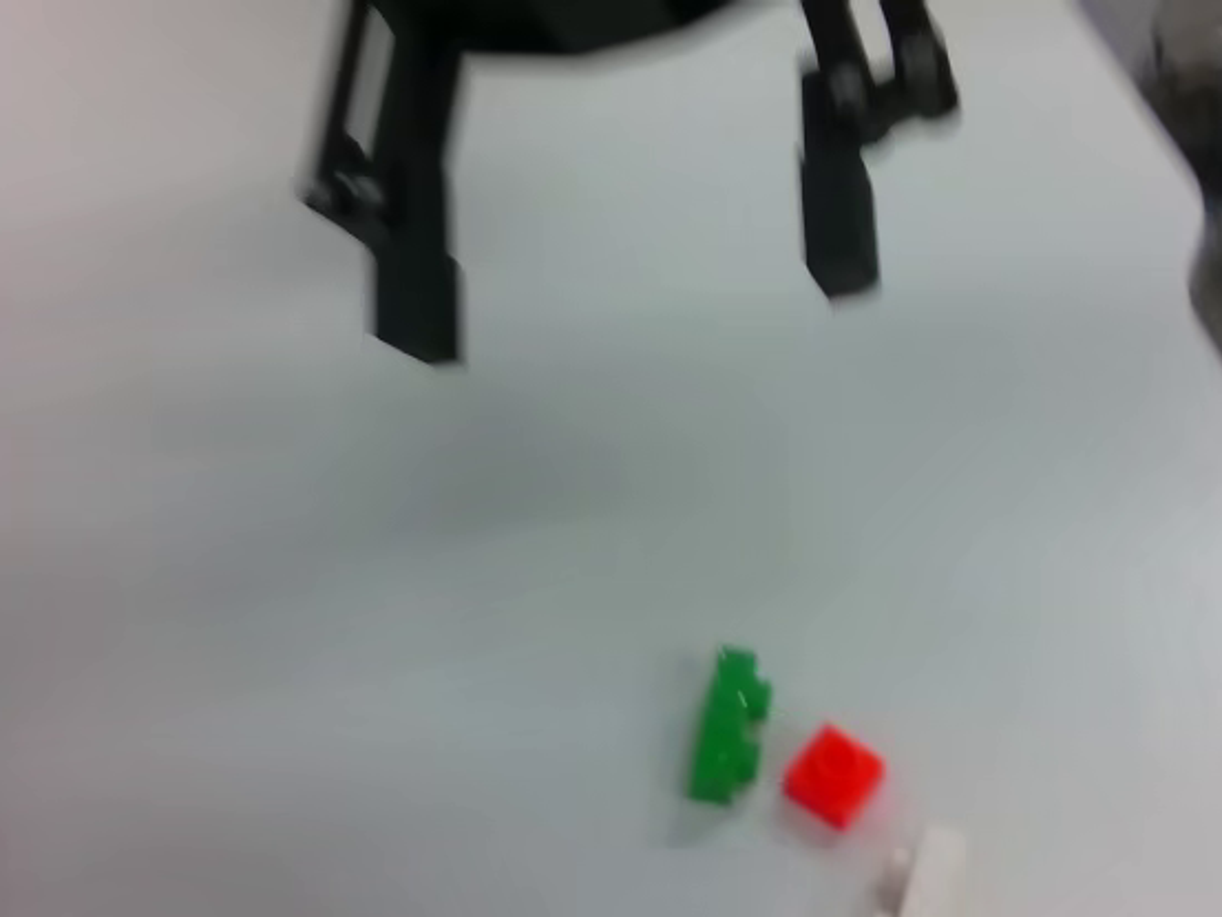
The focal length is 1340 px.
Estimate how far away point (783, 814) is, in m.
0.285
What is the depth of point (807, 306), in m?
0.379
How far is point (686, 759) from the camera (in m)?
0.294
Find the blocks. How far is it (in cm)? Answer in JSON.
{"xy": [725, 723], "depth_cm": 28.4}
